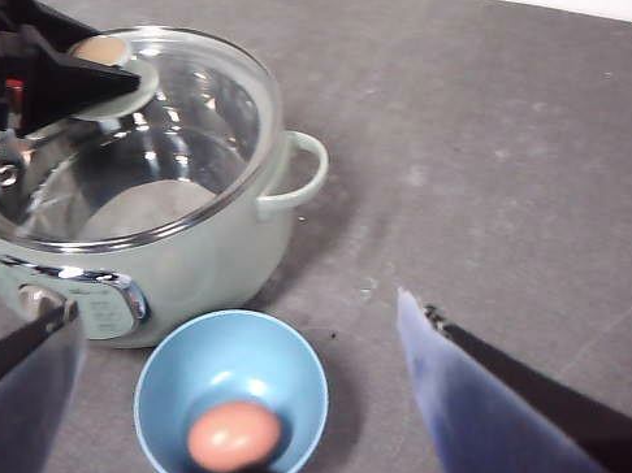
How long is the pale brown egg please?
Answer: 6.0 centimetres
